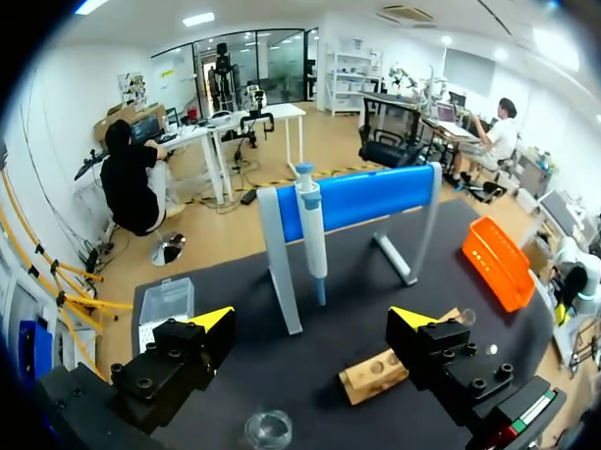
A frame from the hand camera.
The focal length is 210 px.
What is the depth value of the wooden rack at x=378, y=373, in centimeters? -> Depth: 23.3 centimeters.
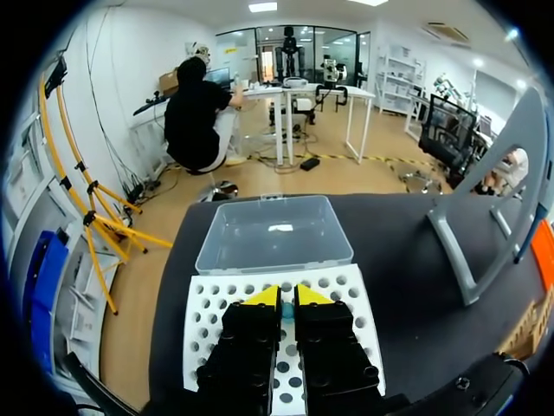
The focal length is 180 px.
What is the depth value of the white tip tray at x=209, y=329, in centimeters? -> Depth: 9.8 centimeters.
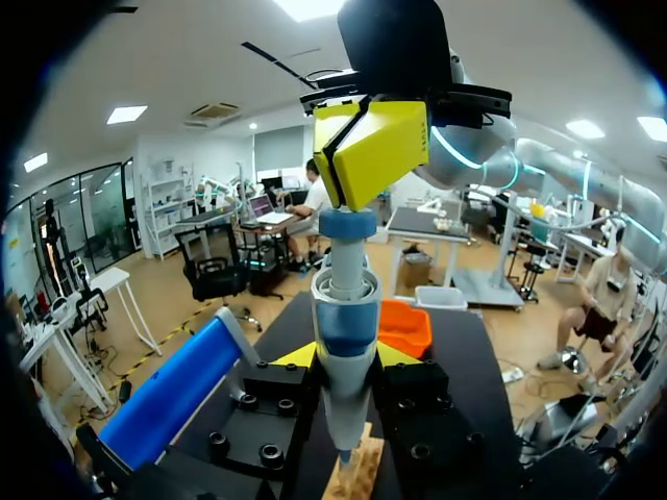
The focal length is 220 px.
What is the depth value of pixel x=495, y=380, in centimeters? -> Depth: 40.7 centimeters.
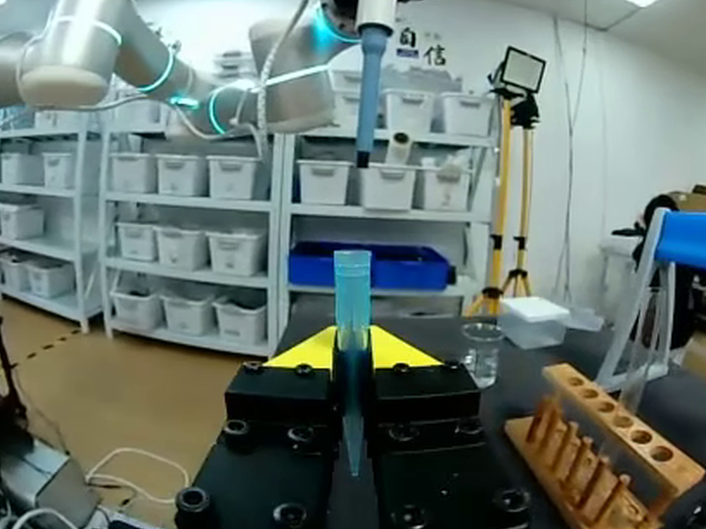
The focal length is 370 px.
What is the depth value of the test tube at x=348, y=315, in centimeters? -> Depth: 10.7 centimeters.
